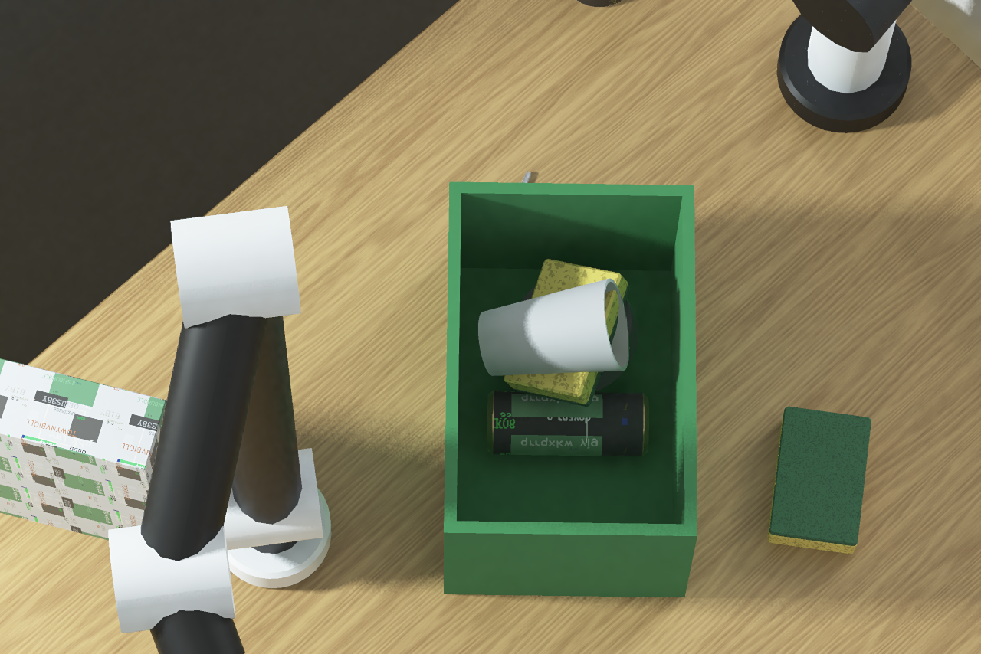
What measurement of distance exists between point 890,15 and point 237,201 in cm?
58.9

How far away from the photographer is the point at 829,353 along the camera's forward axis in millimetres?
3239

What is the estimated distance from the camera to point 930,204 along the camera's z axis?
10.789 feet

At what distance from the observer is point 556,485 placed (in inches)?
125.66

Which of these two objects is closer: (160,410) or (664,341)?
(160,410)

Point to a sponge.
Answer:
(819, 480)

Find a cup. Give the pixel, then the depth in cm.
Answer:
(555, 334), 308.8 cm

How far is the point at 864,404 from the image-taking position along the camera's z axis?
3.22 meters

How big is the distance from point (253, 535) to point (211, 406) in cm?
48.8

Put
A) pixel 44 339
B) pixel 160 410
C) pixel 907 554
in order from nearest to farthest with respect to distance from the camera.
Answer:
pixel 160 410 < pixel 907 554 < pixel 44 339

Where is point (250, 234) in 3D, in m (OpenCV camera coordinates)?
(-0.161, -0.062, 2.554)

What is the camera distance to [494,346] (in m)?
3.11

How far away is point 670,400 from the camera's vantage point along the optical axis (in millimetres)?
3219

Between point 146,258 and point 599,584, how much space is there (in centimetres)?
119.3

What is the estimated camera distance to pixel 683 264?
3.08 m

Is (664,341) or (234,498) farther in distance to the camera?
(664,341)

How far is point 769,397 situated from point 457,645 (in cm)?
34.2

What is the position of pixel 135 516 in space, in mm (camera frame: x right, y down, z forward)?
(-288, 154, 3087)

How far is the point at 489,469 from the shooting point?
319.6 cm
